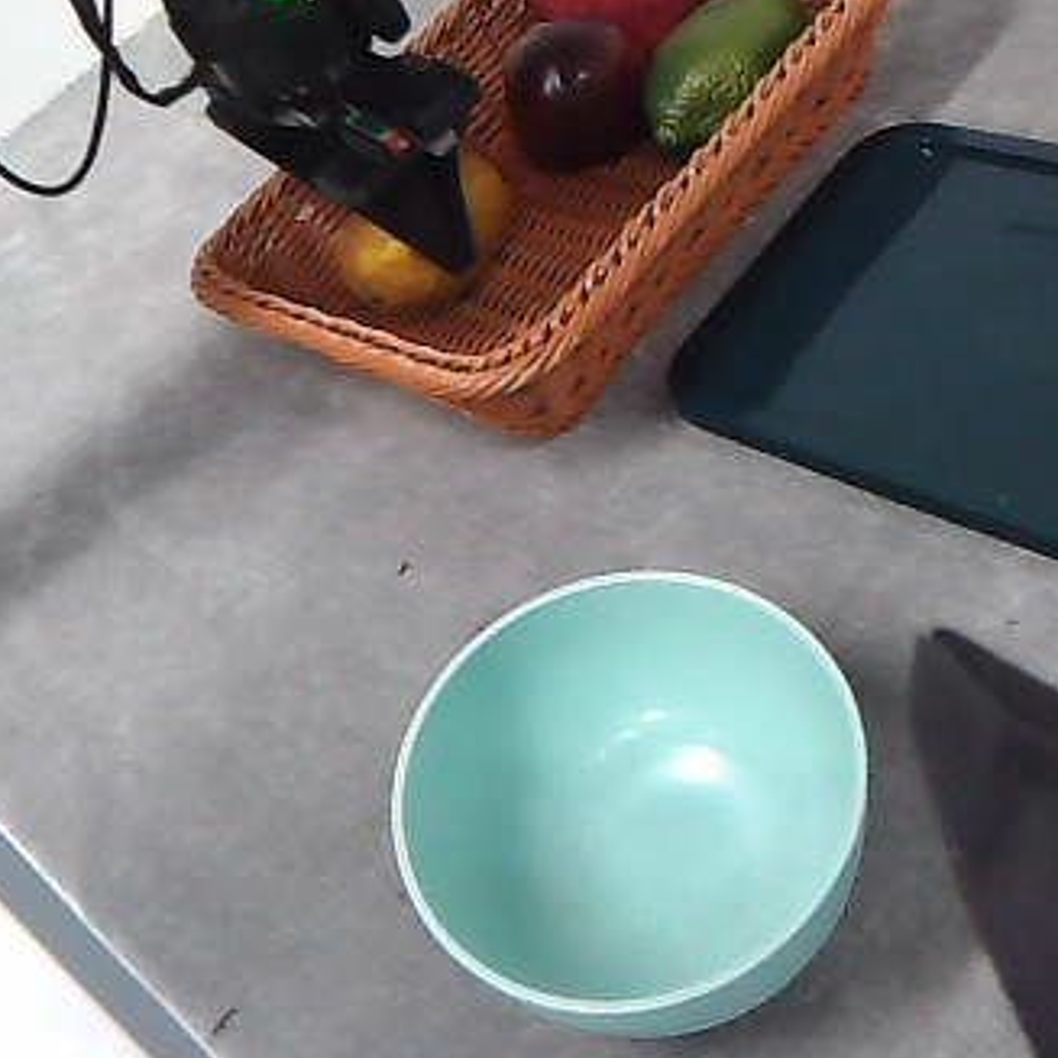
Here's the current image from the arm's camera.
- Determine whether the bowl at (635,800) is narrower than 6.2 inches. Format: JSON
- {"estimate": true}
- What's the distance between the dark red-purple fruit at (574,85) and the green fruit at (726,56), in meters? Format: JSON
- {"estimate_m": 0.062}
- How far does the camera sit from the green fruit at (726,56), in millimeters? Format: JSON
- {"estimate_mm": 566}
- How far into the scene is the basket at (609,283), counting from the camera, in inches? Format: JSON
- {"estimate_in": 19.3}
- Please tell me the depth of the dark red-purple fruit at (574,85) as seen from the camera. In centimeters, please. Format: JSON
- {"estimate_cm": 59.2}
